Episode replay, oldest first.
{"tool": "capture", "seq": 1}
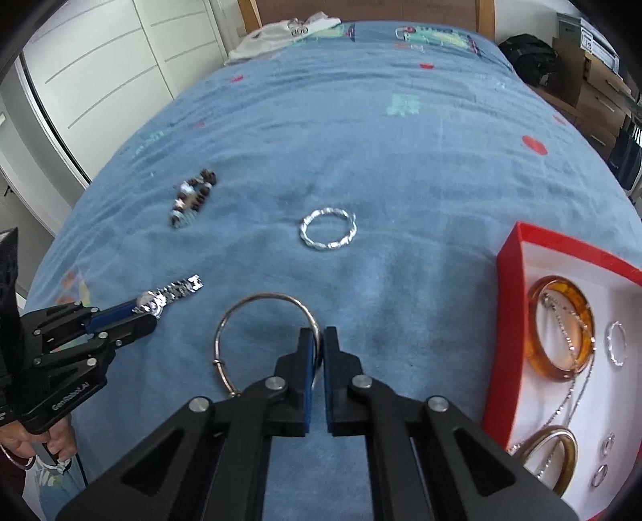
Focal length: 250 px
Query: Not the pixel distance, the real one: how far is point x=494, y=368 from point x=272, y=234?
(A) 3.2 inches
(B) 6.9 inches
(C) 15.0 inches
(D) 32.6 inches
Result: (B)
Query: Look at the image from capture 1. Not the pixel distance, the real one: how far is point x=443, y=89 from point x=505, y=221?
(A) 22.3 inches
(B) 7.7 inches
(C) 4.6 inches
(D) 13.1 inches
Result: (D)
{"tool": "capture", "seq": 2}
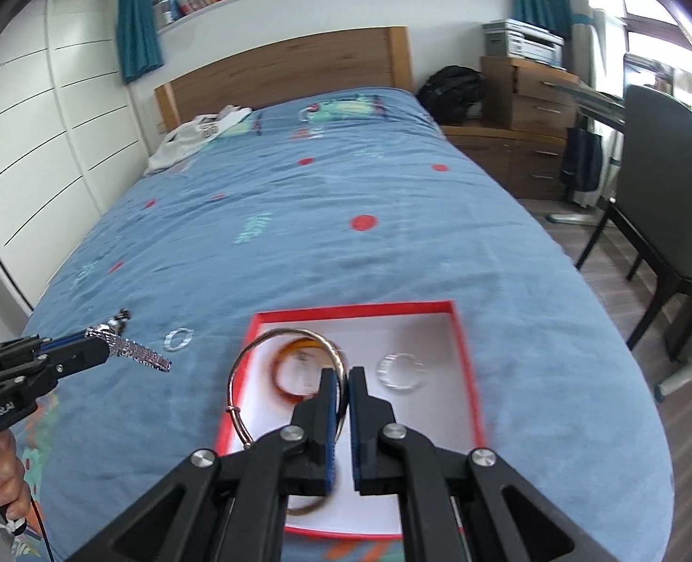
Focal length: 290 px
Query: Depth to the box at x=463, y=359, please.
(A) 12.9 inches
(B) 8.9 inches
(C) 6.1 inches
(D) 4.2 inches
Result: (B)
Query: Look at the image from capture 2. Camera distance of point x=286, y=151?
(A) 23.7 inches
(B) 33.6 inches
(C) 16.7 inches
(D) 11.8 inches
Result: (B)
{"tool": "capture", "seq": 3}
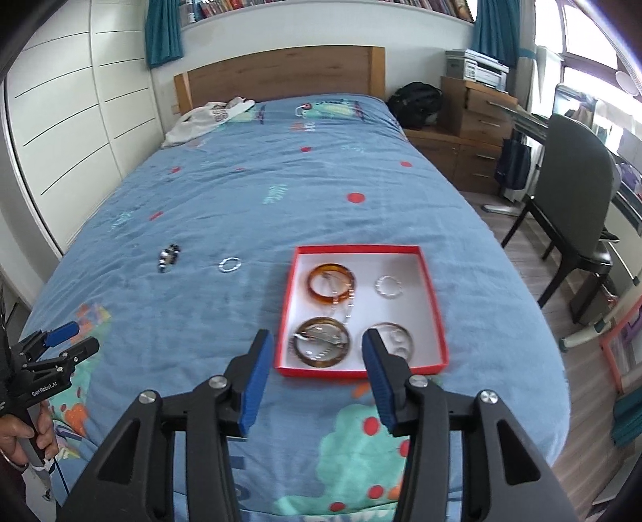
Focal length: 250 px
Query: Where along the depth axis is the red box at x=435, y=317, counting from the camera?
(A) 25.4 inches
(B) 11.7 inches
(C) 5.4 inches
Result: (B)
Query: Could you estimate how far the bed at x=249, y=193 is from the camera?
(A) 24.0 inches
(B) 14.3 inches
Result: (A)
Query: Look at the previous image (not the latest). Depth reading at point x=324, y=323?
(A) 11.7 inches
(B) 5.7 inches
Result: (A)
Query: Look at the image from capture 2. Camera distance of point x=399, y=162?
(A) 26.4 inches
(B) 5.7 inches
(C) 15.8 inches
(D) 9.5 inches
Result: (A)
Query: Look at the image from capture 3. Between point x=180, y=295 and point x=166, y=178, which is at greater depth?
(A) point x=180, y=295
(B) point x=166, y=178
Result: (B)
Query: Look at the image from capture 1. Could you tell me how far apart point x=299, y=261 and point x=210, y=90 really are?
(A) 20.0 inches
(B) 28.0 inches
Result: (B)
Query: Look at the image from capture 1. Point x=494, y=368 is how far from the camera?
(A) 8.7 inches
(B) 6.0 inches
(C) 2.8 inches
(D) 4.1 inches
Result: (D)
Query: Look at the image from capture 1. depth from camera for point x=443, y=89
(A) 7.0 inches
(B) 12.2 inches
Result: (B)
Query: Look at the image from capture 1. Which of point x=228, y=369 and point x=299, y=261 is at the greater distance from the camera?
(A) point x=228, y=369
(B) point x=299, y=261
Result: (B)
